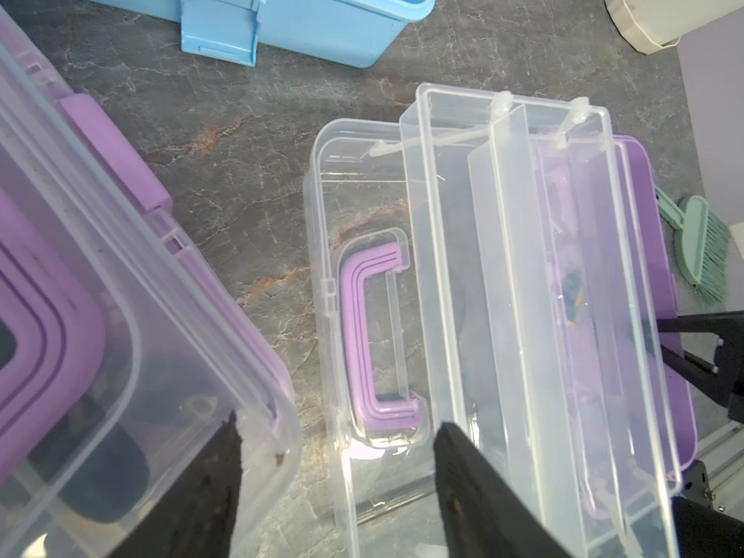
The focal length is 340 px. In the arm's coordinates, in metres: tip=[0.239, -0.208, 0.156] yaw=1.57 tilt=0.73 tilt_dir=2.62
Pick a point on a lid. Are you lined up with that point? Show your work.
Lid: at (54, 348)
Where the gripper would land if it went straight down: (303, 421)
Offset right in the picture ~ -0.070 m
Offset up in the picture ~ 0.027 m
Picture right, in the arm's axes = (cos(yaw), sin(yaw)) = (cos(1.57), sin(1.57)) = (0.001, 1.000)
Picture up, in the arm's axes = (-sin(yaw), cos(yaw)) = (-1.000, 0.001)
Move = offset right * picture right + offset up * picture up = -0.070 * (0.001, 1.000) + 0.027 * (-1.000, 0.001) = (-0.027, -0.070) m
Goal = tip + move = (0.239, -0.208) + (-0.027, -0.070) = (0.212, -0.278) m
Distance to move = sqrt((-0.027)**2 + (-0.070)**2) = 0.075 m
Lined up (within 0.02 m)? 0.075 >= 0.02, so no
